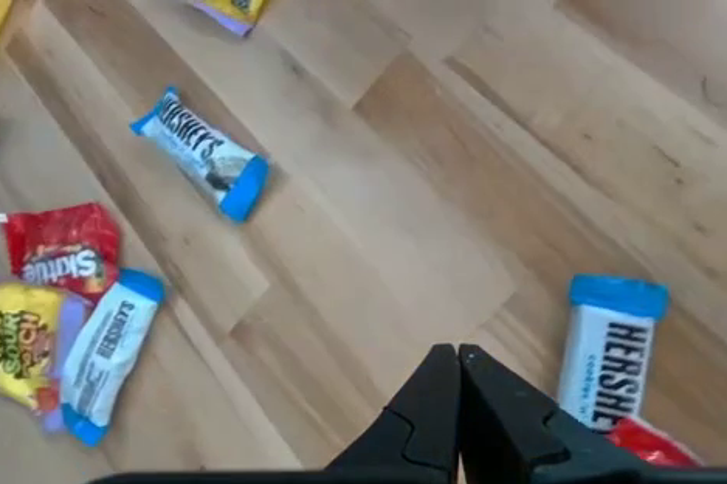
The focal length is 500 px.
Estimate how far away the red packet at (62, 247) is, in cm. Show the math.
Real span ≈ 5.0 cm
Endpoints: (57, 209), (68, 291)
Apparent span = √((68 − 57)² + (291 − 209)²) = 83 px
Distance from the camera = focal length × real span / apparent span = 500 × 5.0 / 83 = 30.1 cm
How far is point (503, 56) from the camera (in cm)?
22.0
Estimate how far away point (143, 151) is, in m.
0.287
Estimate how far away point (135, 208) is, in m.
0.284
